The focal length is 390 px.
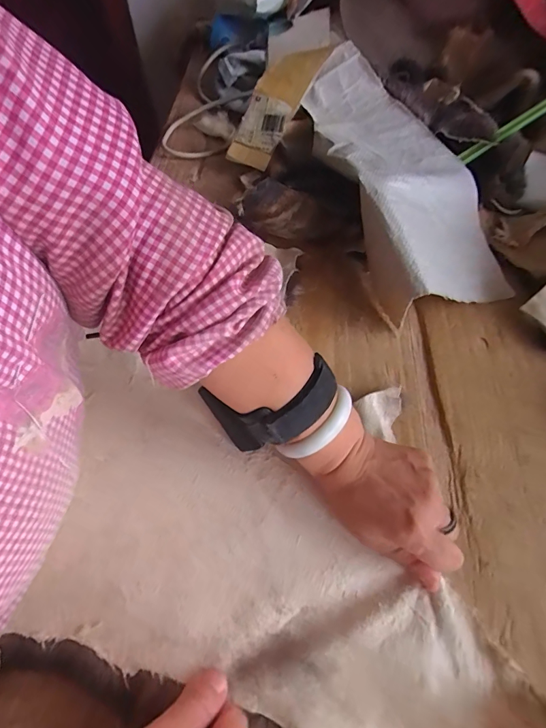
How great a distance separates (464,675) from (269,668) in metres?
0.131

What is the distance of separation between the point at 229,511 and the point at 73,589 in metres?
0.121

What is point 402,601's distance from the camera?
28.0cm

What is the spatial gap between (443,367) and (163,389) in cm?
28.9

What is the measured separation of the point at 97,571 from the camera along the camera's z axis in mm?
282

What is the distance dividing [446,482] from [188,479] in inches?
8.87

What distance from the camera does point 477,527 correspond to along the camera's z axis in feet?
1.058

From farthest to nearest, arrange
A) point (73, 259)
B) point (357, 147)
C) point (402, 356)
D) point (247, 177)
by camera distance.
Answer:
point (247, 177) > point (357, 147) > point (402, 356) > point (73, 259)

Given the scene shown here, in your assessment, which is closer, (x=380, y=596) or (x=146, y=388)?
(x=380, y=596)

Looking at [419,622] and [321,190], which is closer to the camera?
[419,622]

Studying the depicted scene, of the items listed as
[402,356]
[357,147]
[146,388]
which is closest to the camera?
[146,388]

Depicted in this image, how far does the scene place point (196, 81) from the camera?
0.662 metres

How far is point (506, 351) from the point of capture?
1.397 ft

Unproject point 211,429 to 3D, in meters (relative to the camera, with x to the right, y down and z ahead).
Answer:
(-0.055, 0.059, 0.348)

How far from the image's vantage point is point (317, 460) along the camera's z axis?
0.295 metres

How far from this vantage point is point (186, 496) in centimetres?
31.7

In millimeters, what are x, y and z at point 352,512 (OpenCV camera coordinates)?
(60, 111, 288)

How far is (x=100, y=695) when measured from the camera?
0.793 ft

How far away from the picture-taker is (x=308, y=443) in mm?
273

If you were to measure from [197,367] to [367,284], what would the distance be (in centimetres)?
30.1

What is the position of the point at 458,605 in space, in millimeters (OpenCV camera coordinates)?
(138, 181, 288)

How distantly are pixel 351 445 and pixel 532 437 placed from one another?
0.193 m

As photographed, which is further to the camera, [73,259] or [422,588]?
[422,588]
